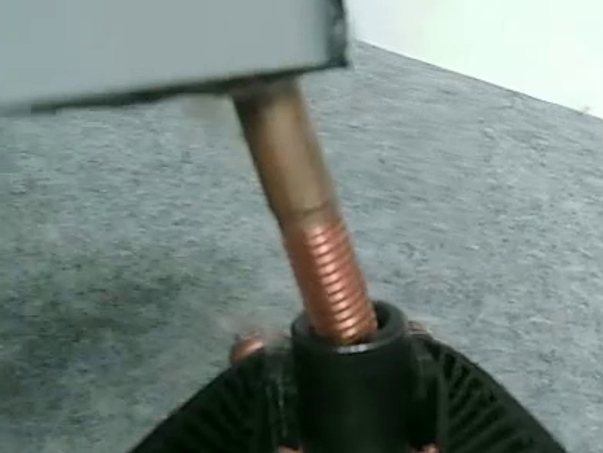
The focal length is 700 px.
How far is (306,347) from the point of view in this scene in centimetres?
11.1

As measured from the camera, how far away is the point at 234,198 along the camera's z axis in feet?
1.102

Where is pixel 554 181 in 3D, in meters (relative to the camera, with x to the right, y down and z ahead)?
(0.141, -0.025, 0.375)

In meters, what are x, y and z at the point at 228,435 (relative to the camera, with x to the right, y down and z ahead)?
(-0.010, 0.029, 0.099)

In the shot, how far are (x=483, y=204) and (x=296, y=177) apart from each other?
258 millimetres

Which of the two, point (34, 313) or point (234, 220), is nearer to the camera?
point (34, 313)

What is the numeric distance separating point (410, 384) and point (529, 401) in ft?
0.458

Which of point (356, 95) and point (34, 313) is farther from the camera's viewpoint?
point (356, 95)

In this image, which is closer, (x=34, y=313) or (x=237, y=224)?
(x=34, y=313)

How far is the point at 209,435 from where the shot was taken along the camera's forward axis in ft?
0.324

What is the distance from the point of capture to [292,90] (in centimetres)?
10.7

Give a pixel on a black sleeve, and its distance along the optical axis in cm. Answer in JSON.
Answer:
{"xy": [351, 441], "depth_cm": 11.3}

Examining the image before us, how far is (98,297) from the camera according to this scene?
271 millimetres

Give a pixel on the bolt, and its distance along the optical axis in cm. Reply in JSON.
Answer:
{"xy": [286, 178], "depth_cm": 10.8}

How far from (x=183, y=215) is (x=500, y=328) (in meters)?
0.147

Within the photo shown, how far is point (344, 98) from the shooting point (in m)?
0.454

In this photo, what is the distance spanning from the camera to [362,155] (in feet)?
1.262

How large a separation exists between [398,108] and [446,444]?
0.367 meters

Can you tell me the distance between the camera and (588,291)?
0.956 feet
